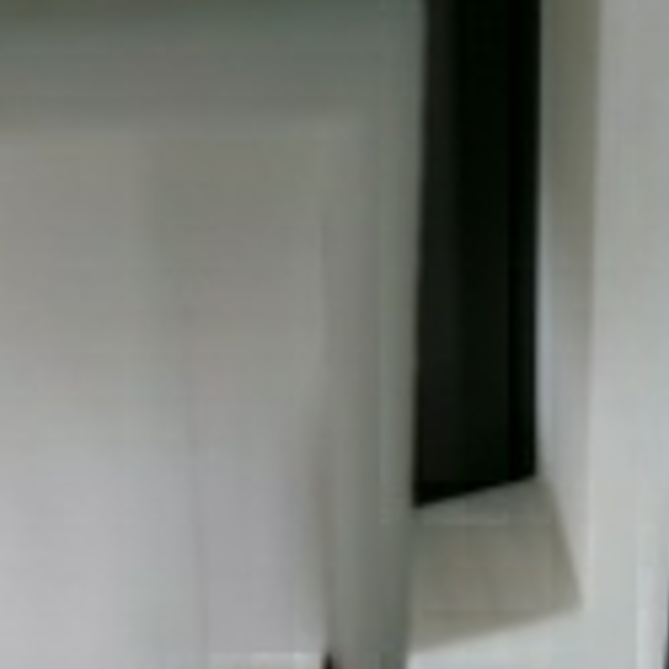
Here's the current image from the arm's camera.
Q: what depth is the spot at pixel column 655, row 211 at
Answer in a sentence.
A: In camera coordinates, the spot at pixel column 655, row 211 has a depth of 16.3 centimeters.
Q: At what distance from the camera does the spot at pixel column 495, row 222 appear? Answer in a sentence.
A: The distance between the lens and the spot at pixel column 495, row 222 is 19.3 centimeters.
Q: Depth of the spot at pixel column 602, row 206 from the viewer? Answer in a sentence.
A: Along the camera's viewing axis, the spot at pixel column 602, row 206 is 16.2 centimeters out.
Q: Camera-to-spot at pixel column 532, row 644 range? Answer in a sentence.
A: The camera's distance to the spot at pixel column 532, row 644 comes out to 18.6 centimeters.
Q: In this picture, how far from the camera is the spot at pixel column 644, row 655? Answer in a sentence.
A: The spot at pixel column 644, row 655 sits 19.1 centimeters from the camera.
Q: Could you estimate how far the spot at pixel column 580, row 596 is from the camera? Answer in a sentence.
A: In this image, the depth of the spot at pixel column 580, row 596 is roughly 18.6 centimeters.
Q: Give the depth of the spot at pixel column 569, row 141 relative to the camera. Answer in a sentence.
A: The z-distance from the camera to the spot at pixel column 569, row 141 is 17.2 centimeters.
Q: What is the Euclidean distance between the spot at pixel column 644, row 655 and the spot at pixel column 602, row 206? Answer in a sentence.
A: From the spot at pixel column 644, row 655 to the spot at pixel column 602, row 206 it is 6.3 centimeters.
